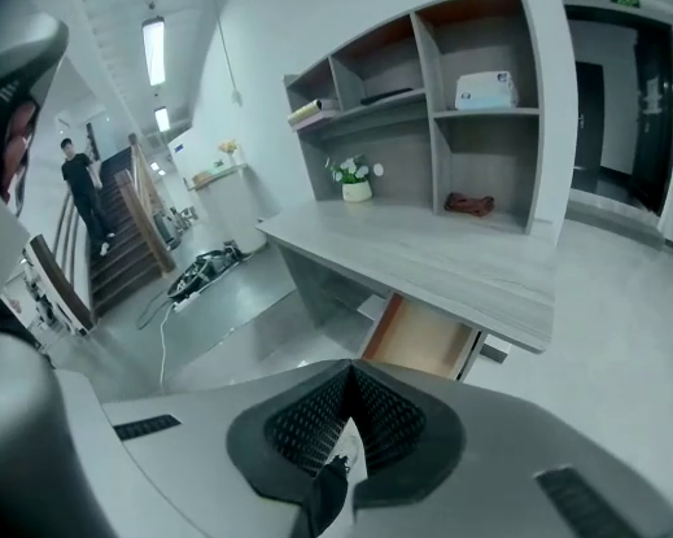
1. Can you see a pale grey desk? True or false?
true
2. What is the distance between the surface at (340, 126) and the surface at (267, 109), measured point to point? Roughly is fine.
~887 mm
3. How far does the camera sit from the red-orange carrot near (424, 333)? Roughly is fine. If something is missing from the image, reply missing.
missing
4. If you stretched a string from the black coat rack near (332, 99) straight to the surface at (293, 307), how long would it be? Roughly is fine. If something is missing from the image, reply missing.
missing
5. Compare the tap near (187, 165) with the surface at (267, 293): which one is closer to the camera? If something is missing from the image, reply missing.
missing
